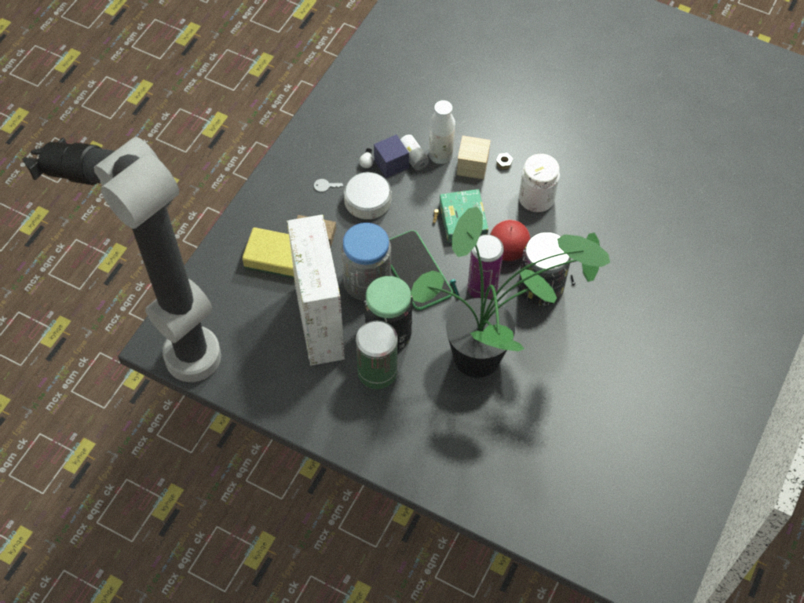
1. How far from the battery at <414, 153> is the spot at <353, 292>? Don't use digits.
Thirty-one centimetres
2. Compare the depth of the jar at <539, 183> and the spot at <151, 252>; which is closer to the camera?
The spot at <151, 252>
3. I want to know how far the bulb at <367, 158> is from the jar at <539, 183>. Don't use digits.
Thirty-three centimetres
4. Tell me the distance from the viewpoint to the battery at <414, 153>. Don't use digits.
Two hundred twenty-seven centimetres
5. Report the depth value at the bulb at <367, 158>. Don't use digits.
Two hundred twenty-seven centimetres
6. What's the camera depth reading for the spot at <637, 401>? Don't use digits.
Two hundred five centimetres
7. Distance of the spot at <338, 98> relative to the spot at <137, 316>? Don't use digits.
Eighty-seven centimetres
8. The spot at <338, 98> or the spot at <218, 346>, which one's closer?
The spot at <218, 346>
